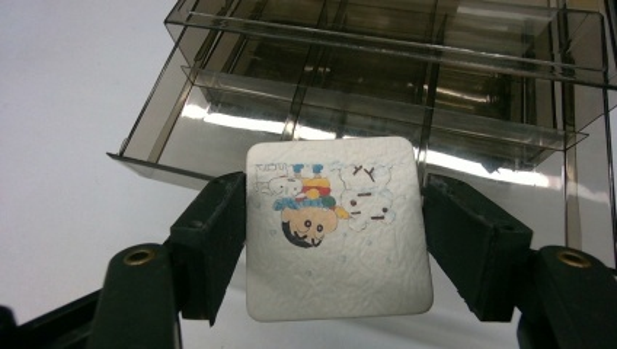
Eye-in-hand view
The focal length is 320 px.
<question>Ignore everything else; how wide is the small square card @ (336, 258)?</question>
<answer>about 51mm</answer>
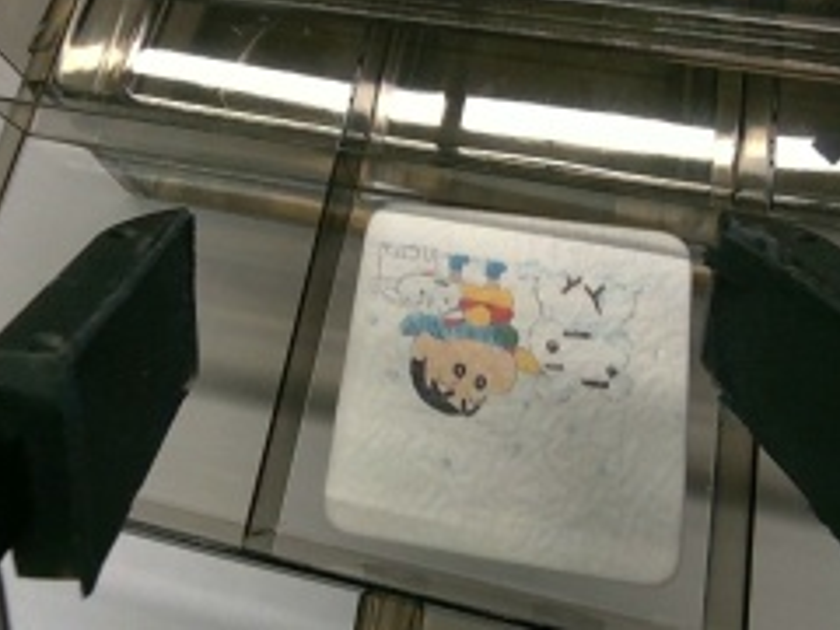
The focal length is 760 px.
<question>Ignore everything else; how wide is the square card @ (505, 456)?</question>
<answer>about 56mm</answer>
